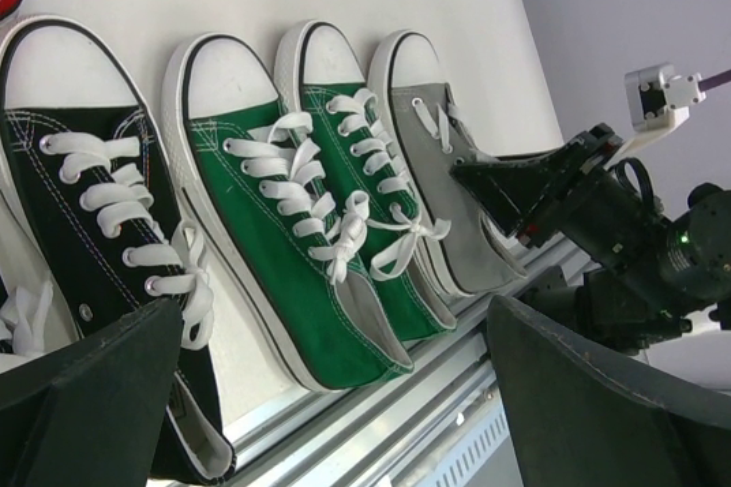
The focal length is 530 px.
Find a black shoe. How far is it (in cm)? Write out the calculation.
Position in the image: (74, 156)
Opposite edges: (11, 26), (233, 470)
Span in the image = sqrt((233 - 11)**2 + (470 - 26)**2) = 496 px
Physical span ~ 24.0 cm
Depth = focal length * physical span / span in the image = 530 * 24.0 / 496 = 25.6 cm
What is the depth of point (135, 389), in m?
0.12
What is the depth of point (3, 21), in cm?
26.4
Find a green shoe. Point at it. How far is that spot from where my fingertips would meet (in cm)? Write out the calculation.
Where the fingertips would meet: pixel (332, 311), depth ~ 14.9 cm
Green shoe: pixel (319, 78), depth ~ 39.1 cm
Forward = object depth - fingertip depth = 39.1 - 14.9 = 24.2 cm
Right of the fingertips ~ -0.8 cm
Down from the fingertips ~ -13.9 cm
Distance = sqrt(forward**2 + right**2 + down**2) = sqrt(24.2**2 + (-0.8)**2 + (-13.9)**2) = 27.9 cm
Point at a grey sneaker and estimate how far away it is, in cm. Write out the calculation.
Position in the image: (468, 262)
Opposite edges: (405, 31), (481, 292)
Span in the image = sqrt((481 - 405)**2 + (292 - 31)**2) = 272 px
Physical span ~ 24.7 cm
Depth = focal length * physical span / span in the image = 530 * 24.7 / 272 = 48.1 cm
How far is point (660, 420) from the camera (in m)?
0.07
